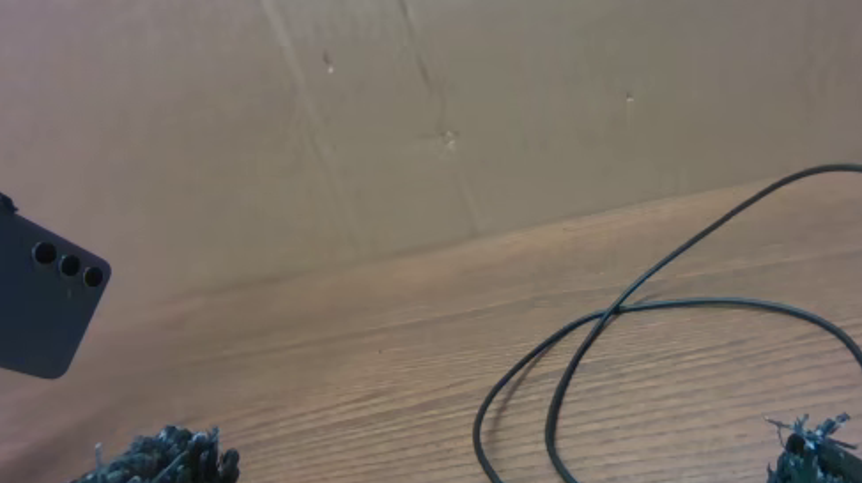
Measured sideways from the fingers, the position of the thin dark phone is 10.0 in left.
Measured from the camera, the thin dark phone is 11.9 in away.
